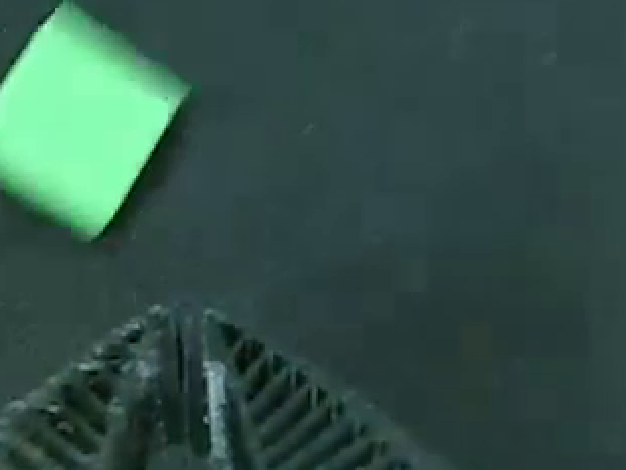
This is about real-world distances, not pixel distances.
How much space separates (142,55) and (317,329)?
0.079 meters

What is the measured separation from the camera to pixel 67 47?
212 millimetres

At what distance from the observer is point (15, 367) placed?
0.199 metres

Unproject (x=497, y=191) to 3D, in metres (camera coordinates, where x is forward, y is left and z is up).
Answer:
(0.251, -0.049, 0.012)

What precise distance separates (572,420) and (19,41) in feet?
0.554

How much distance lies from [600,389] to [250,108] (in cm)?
11.9

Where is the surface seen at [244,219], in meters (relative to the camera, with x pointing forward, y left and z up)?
(0.223, 0.017, 0.004)

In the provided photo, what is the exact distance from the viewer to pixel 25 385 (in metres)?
0.199

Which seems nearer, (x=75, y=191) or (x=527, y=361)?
(x=75, y=191)

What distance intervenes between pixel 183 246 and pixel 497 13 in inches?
4.48

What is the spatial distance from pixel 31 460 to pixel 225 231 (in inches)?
4.97

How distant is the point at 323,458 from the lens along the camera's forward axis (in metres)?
0.102

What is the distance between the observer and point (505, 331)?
0.244 m

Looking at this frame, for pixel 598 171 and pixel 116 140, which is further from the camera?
pixel 598 171

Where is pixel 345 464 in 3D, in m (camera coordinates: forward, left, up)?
(0.100, -0.003, -0.025)

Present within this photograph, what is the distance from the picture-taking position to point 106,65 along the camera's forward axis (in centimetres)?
21.5

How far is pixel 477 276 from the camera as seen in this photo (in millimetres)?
243

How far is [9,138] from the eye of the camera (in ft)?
0.673

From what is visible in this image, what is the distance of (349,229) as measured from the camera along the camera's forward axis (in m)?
0.233

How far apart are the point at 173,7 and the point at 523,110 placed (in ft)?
0.331

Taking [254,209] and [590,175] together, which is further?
[590,175]
